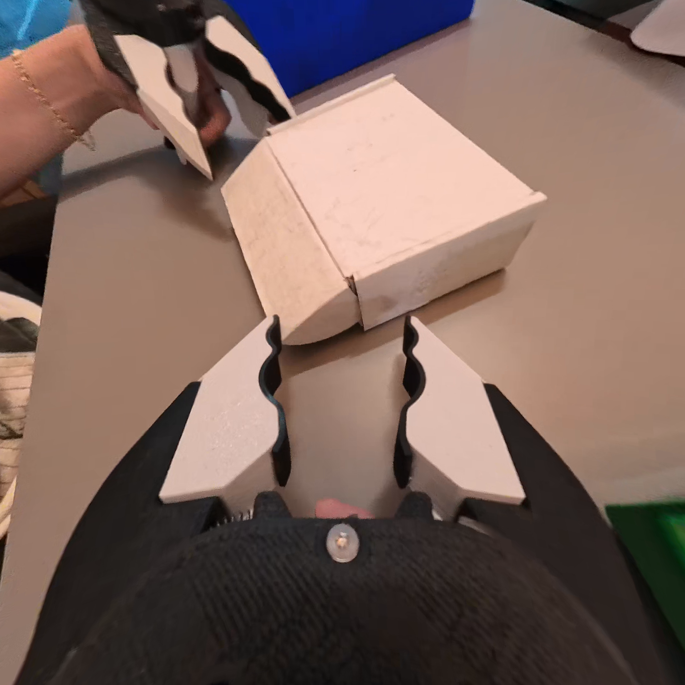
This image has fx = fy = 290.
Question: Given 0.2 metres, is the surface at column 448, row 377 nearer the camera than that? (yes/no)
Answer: Yes.

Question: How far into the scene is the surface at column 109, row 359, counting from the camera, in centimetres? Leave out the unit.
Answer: 20.7

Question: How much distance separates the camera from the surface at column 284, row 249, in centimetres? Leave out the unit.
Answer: 16.9

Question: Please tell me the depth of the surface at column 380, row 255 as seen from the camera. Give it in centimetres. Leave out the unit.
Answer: 14.1

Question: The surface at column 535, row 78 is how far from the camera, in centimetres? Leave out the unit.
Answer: 27.2

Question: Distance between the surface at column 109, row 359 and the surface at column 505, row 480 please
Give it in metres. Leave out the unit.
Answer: 0.250

